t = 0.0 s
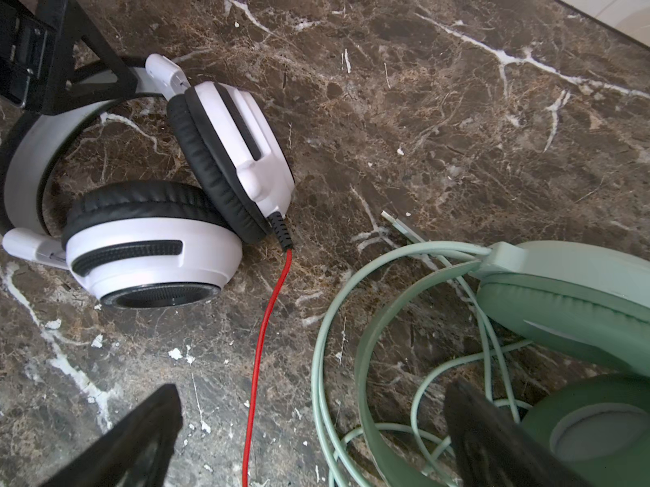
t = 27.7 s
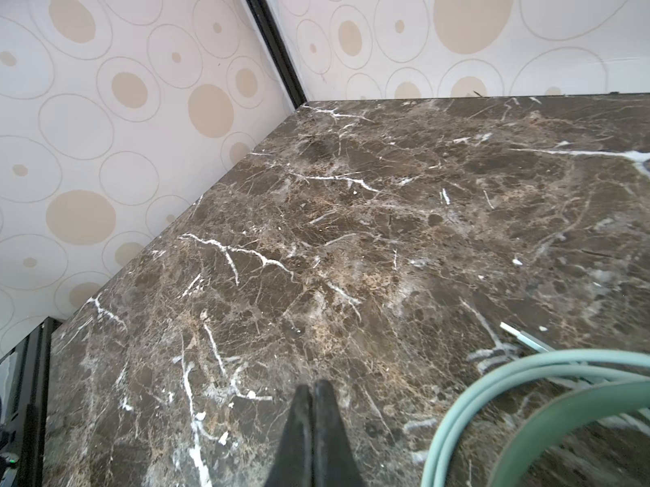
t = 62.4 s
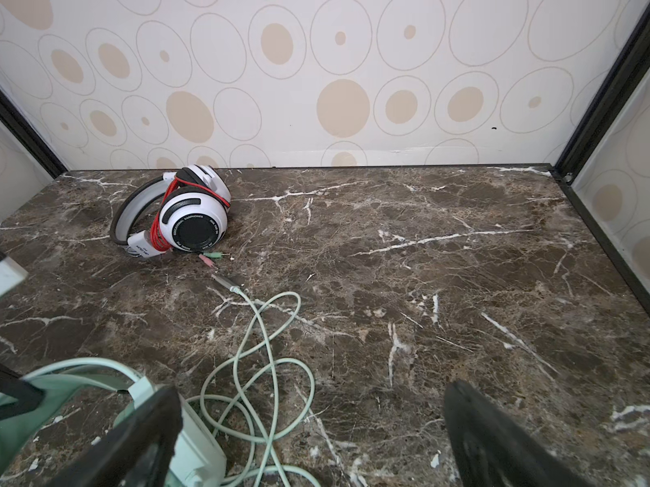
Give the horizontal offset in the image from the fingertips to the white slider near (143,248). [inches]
From here, 11 inches to the left.
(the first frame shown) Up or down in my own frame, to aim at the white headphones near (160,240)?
It's up.
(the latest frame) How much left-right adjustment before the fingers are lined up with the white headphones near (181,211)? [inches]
7 inches to the left.
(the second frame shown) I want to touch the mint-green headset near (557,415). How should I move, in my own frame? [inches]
Estimate: 5 inches to the right, 2 inches down and 1 inch forward.
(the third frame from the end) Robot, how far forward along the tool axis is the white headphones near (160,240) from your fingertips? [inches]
3 inches in the pointing direction.
